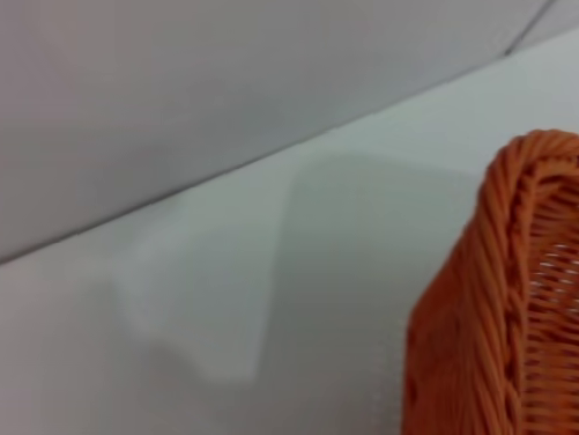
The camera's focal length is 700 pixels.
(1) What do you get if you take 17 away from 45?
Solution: It's 28.
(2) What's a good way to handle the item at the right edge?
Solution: Grip the basket gently by its thick rim so the weave isn't crushed.
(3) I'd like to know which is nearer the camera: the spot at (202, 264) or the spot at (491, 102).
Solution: spot at (202, 264)
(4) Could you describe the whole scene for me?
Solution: An orange woven basket with a rounded rim is partly visible at the right edge, on a pale, smooth surface. Soft shadows fall across the surface, and a dark line runs diagonally between it and a light grey area above. The rest of the view is empty and a little blurry.
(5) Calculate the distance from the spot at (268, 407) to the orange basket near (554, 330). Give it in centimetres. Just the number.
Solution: 13.4
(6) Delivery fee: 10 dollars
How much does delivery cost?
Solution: Delivery costs 10 dollars.
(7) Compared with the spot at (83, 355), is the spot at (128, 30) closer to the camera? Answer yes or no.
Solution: yes
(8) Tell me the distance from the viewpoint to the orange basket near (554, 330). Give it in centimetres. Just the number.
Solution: 32.1
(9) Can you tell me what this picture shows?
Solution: It shows part of an orange woven basket on a pale, smooth surface.
